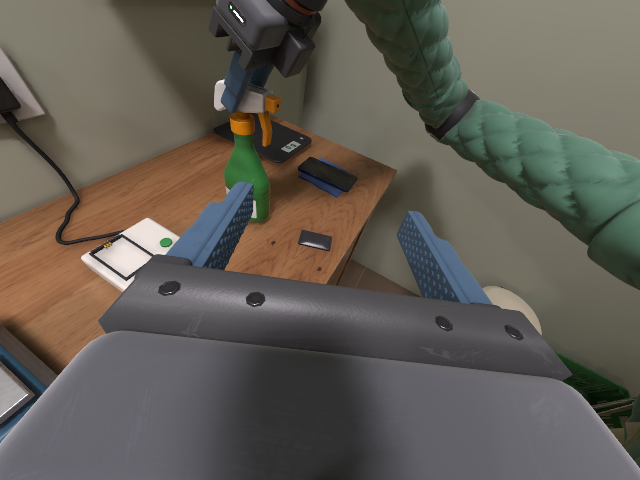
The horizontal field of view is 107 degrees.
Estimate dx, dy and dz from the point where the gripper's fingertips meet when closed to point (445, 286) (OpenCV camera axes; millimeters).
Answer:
(48, 39, -50)

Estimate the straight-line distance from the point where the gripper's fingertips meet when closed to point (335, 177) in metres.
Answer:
0.450

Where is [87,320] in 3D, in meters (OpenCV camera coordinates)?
(-0.298, 0.103, 0.302)

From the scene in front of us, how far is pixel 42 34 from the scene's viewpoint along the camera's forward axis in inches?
12.59

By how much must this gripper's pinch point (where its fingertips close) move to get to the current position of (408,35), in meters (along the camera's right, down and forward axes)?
(0.094, -0.214, 0.117)

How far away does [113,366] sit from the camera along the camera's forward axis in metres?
0.042

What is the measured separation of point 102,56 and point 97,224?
27.2 cm

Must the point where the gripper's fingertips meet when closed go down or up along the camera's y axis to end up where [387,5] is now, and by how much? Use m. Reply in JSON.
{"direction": "up", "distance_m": 0.207}

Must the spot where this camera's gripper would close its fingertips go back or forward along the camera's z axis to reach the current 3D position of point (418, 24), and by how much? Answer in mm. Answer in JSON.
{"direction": "forward", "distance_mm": 108}

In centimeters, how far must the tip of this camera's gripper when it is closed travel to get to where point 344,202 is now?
40.3

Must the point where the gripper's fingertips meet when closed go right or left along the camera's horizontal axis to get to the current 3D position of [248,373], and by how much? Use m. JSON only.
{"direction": "left", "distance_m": 0.020}

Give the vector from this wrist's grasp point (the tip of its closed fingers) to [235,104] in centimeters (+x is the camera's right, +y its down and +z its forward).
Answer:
(-11.3, -15.2, 14.6)

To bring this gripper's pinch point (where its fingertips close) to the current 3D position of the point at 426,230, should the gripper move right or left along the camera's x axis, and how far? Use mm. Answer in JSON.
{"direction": "right", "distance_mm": 53}

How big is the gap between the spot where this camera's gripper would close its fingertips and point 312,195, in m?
0.399

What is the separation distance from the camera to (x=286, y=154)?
0.599 m

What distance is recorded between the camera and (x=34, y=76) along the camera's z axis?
331 millimetres

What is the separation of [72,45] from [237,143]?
28.2cm

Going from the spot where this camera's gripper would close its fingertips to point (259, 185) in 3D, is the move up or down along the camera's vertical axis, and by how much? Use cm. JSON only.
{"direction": "up", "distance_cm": 7.1}

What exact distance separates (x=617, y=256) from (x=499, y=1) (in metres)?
0.679

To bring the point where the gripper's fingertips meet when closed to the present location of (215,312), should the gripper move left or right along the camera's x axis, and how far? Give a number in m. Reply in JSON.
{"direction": "left", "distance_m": 0.030}
